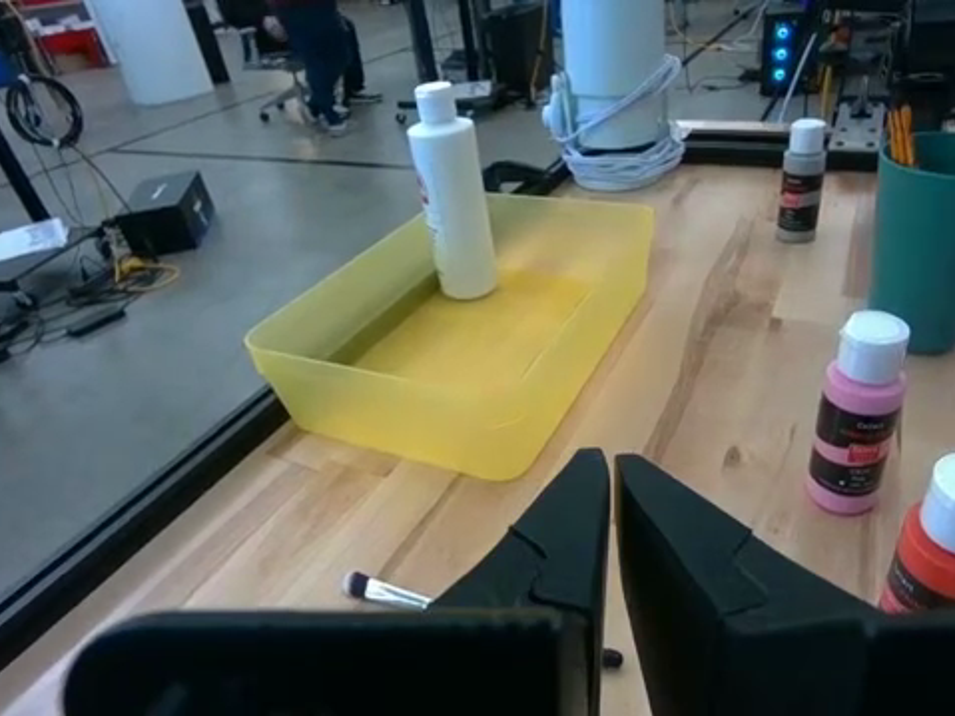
hand lateral shift for the cup (mm): 206 right
the cup observed depth (mm): 348
